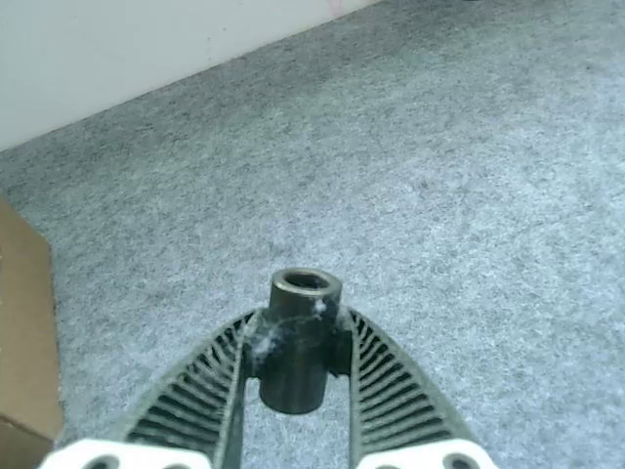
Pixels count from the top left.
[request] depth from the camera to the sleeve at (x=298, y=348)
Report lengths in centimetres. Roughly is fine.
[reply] approx. 11cm
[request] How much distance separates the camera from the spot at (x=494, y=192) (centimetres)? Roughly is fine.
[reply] approx. 25cm
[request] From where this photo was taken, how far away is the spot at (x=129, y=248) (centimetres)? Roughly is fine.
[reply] approx. 28cm
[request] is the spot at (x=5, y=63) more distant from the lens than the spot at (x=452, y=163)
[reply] yes
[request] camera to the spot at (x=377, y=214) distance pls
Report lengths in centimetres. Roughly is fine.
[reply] approx. 25cm
